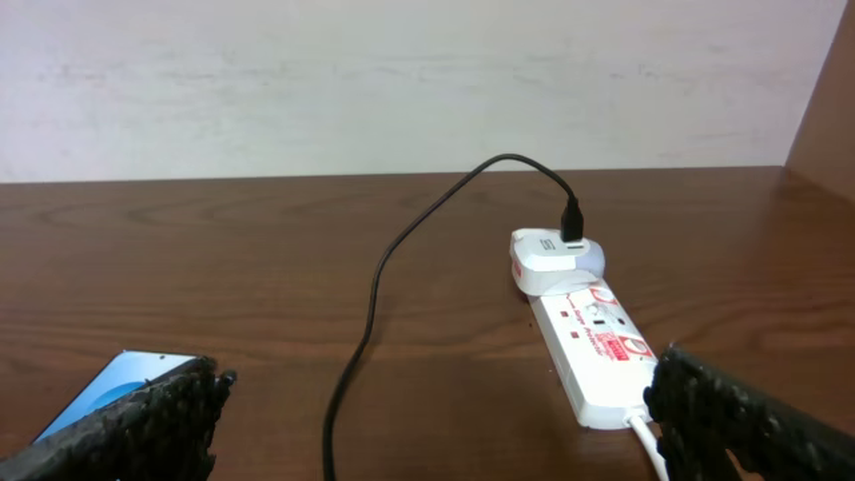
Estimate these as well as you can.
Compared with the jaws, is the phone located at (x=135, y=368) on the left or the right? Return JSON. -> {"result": "left"}
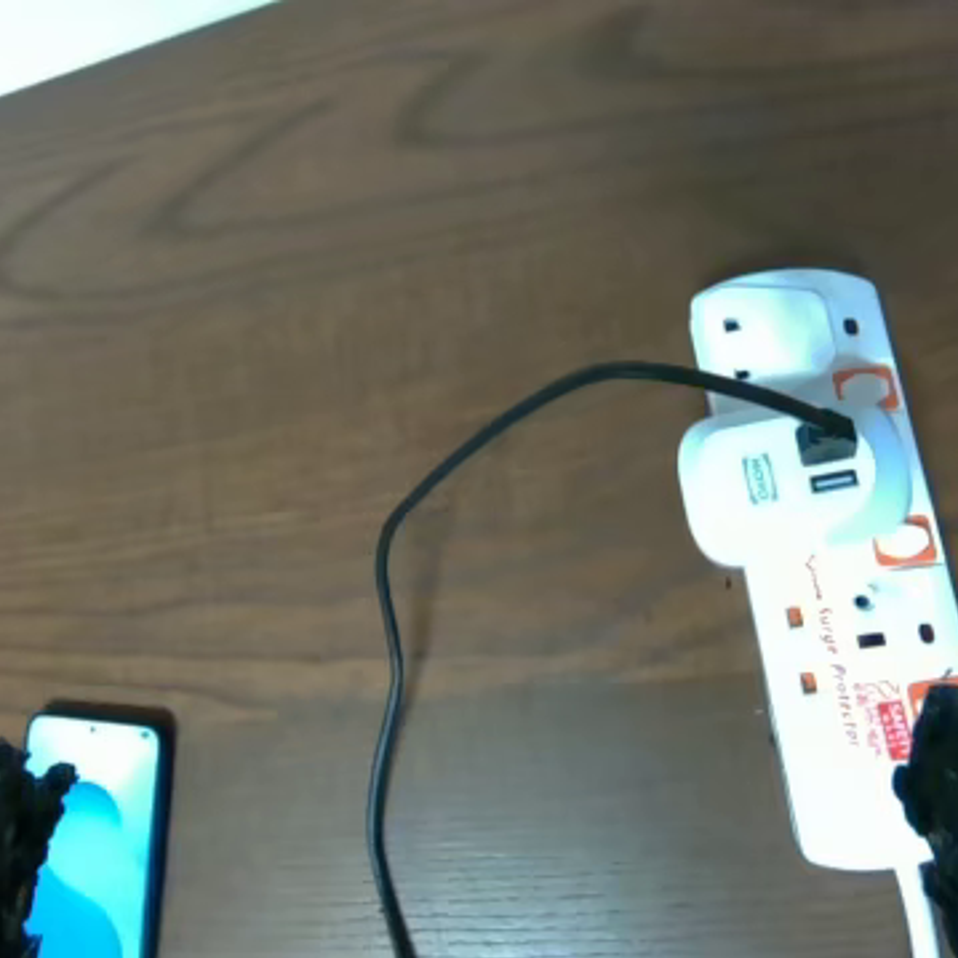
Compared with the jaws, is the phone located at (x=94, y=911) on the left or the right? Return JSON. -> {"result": "left"}
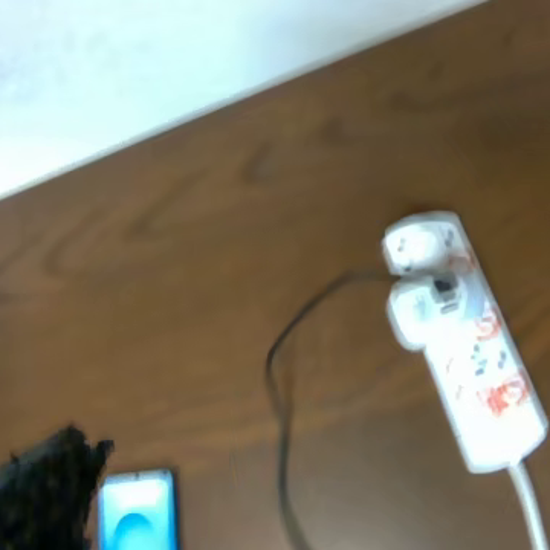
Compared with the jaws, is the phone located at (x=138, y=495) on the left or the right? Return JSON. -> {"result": "left"}
